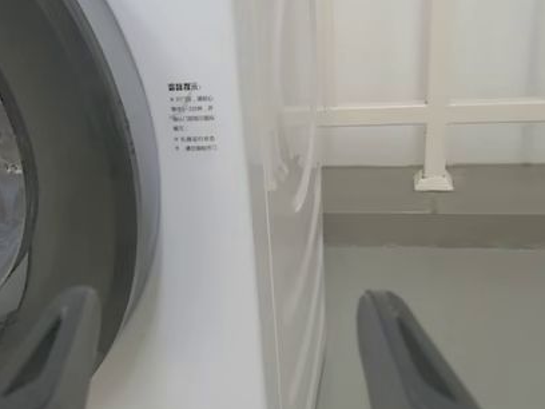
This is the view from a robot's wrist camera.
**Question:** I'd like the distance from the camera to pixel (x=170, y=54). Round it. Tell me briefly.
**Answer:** Roughly 0.4 m from the viewpoint.

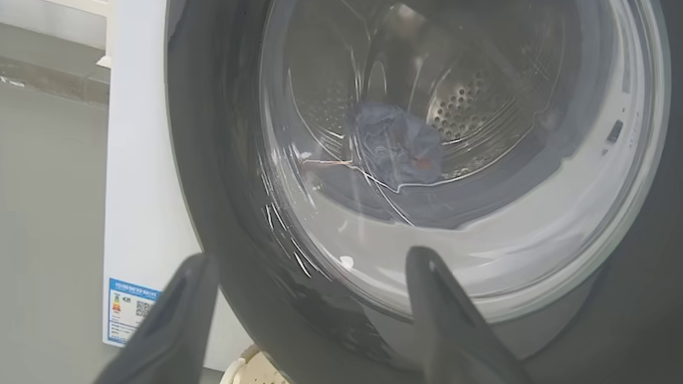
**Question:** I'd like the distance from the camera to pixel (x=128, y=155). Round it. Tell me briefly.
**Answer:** Roughly 0.5 m from the viewpoint.

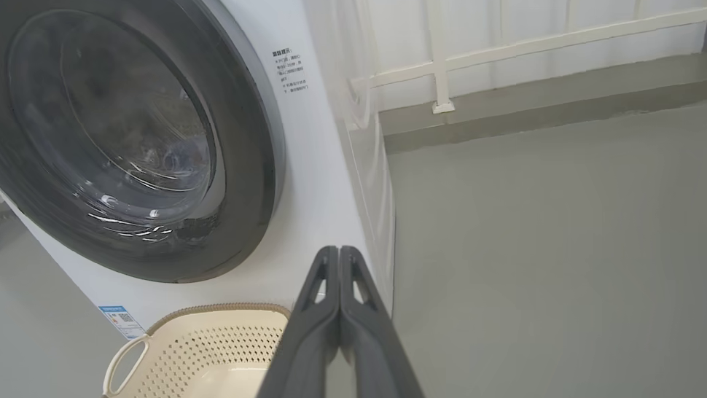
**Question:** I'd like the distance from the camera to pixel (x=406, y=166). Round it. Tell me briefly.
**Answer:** Roughly 1.2 m from the viewpoint.

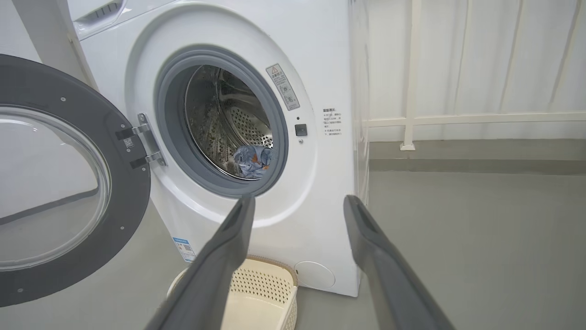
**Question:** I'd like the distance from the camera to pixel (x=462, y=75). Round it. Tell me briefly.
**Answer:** Roughly 1.0 m from the viewpoint.

